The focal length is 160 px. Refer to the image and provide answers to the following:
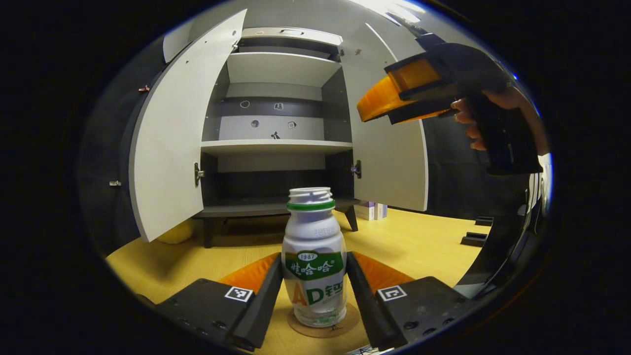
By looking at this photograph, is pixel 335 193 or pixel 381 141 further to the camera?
pixel 335 193

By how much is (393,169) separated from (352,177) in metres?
0.20

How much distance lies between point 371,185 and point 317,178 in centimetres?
34.2

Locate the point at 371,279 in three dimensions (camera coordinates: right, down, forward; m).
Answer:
(0.040, 0.079, 0.085)

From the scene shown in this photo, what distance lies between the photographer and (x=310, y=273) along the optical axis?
103 mm

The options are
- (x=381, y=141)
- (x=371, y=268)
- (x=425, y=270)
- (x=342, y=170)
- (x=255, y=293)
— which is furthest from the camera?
(x=342, y=170)

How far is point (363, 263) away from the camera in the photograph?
0.363 feet

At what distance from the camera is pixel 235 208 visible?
42.9 cm

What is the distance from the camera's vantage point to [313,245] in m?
0.11

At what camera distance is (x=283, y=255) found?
0.385ft

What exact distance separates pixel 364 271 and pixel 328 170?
0.64 m

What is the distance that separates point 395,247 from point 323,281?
32.3 centimetres

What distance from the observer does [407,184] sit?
324 millimetres

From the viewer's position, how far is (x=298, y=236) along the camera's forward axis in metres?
0.11

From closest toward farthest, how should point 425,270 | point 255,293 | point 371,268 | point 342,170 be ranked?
point 255,293
point 371,268
point 425,270
point 342,170

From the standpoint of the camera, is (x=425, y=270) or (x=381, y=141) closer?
(x=425, y=270)

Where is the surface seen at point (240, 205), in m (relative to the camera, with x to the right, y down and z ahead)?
(-0.238, 0.093, 0.462)

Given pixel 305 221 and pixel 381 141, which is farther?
pixel 381 141

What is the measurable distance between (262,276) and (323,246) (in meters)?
0.06

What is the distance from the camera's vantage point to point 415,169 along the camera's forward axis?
0.987 feet

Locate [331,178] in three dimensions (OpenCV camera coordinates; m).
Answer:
(0.075, -0.008, 0.710)

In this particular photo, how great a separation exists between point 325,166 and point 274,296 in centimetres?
69.6

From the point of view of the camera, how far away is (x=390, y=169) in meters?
0.37
